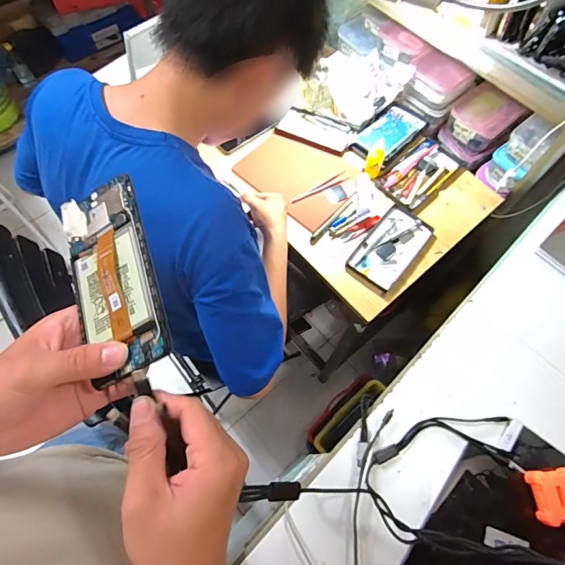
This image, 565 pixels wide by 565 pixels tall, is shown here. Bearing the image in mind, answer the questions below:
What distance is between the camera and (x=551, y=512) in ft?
1.700

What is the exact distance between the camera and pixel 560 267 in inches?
27.64

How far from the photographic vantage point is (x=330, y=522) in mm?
542

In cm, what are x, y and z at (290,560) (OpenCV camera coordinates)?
(1.1, 37.0, 52.4)

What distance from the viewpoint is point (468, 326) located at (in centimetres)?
65.7

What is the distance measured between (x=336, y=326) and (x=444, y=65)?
0.866 meters

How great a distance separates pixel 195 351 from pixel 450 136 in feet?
2.623

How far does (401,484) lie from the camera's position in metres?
0.562

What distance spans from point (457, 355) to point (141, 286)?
542 millimetres

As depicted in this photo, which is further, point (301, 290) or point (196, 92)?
point (301, 290)

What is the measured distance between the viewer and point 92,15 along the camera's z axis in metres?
1.652

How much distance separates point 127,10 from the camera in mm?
1684

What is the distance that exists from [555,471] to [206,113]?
0.700m

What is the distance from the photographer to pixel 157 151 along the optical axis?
49.0cm

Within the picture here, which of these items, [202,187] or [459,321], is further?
[459,321]

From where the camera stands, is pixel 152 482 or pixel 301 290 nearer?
pixel 152 482

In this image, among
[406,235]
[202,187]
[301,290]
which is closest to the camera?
[202,187]

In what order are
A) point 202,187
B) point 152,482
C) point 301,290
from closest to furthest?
1. point 152,482
2. point 202,187
3. point 301,290

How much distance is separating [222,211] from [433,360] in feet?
1.368

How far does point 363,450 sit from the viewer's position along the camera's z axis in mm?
569

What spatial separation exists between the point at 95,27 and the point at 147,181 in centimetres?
167.3

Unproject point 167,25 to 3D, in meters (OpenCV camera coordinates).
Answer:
(-0.145, -0.323, 0.496)

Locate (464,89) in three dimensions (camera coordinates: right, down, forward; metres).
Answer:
(0.430, -0.456, 0.932)
